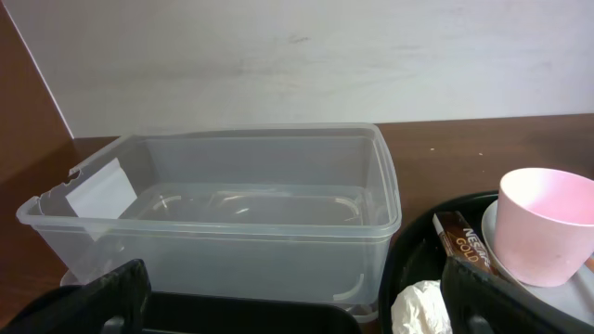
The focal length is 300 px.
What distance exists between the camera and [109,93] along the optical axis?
24.00 inches

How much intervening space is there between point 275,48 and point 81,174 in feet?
1.24

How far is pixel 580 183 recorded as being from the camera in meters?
0.25

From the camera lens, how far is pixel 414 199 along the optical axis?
0.39 m

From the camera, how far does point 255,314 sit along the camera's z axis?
0.771 ft

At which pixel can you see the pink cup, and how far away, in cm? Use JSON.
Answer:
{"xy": [544, 223], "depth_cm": 22.0}

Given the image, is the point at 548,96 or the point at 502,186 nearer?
the point at 502,186

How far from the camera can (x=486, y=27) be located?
518 mm

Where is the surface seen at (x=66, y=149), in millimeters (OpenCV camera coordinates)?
(-481, -38, 620)

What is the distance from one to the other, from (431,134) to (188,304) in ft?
1.60

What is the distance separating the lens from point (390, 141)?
0.54 metres

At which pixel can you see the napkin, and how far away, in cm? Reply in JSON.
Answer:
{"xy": [422, 306], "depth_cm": 20.8}

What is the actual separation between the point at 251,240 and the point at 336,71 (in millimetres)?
435

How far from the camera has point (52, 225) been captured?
233mm

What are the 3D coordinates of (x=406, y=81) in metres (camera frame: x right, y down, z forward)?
(0.208, -0.165, 0.572)

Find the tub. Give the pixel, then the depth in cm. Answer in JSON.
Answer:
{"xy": [251, 213], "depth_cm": 38.4}

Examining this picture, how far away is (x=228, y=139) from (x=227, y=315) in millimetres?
212

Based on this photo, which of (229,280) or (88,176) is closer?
(229,280)

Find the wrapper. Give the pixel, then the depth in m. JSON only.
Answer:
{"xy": [460, 242], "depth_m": 0.294}

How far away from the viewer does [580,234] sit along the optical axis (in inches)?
8.44

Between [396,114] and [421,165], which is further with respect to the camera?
[396,114]
